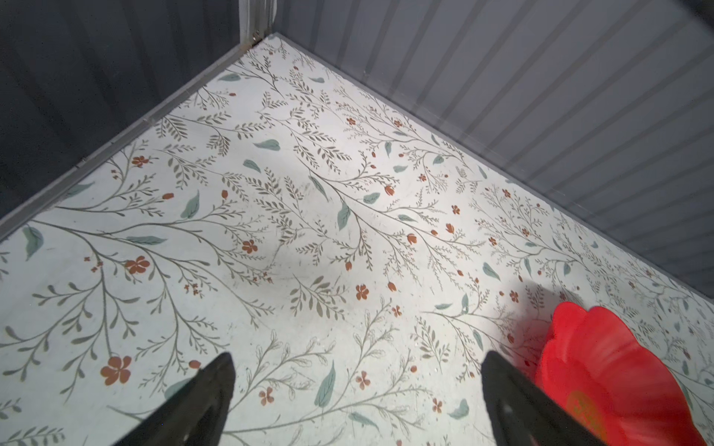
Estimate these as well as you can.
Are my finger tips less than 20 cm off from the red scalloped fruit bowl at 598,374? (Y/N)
N

